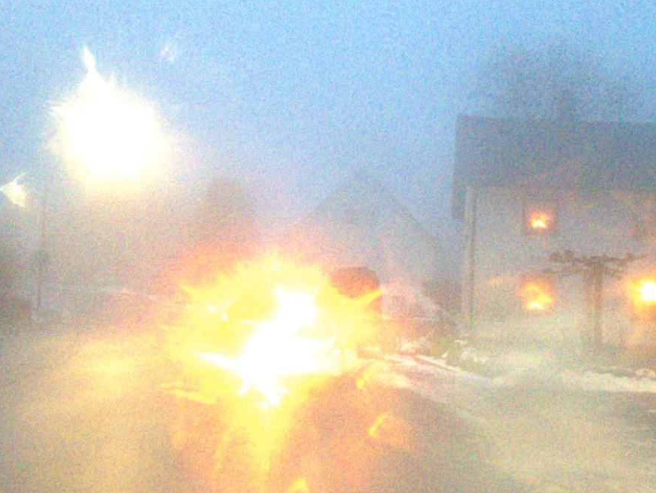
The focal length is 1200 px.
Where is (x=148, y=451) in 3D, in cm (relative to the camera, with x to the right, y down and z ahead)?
(-189, 206, 1265)

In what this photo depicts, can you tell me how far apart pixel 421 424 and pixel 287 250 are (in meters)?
41.3

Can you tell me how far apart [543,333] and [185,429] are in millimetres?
28173

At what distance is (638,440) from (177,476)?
5.91 metres

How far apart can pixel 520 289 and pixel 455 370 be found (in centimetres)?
1552

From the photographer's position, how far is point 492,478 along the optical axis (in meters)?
10.8

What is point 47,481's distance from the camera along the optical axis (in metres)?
10.6

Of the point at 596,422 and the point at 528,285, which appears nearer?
the point at 596,422

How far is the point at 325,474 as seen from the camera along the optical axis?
1105 centimetres

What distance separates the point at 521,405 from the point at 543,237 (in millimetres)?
23374

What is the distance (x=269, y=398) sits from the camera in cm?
2074

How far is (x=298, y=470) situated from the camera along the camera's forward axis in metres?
11.2

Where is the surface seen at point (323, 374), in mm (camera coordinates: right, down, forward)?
(-72, 2104, 20818)

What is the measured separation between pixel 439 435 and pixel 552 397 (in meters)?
5.79

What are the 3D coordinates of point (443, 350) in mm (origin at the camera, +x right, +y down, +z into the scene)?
(2840, 2414, 29307)

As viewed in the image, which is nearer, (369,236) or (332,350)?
(332,350)

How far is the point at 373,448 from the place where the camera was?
13068 millimetres

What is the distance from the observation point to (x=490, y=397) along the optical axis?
19.8m

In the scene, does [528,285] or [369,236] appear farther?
[369,236]

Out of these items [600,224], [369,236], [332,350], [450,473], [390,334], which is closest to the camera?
[450,473]

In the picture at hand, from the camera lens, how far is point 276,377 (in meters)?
20.8

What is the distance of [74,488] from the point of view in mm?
10261

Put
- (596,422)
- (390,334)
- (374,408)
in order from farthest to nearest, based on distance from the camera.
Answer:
(390,334) → (374,408) → (596,422)
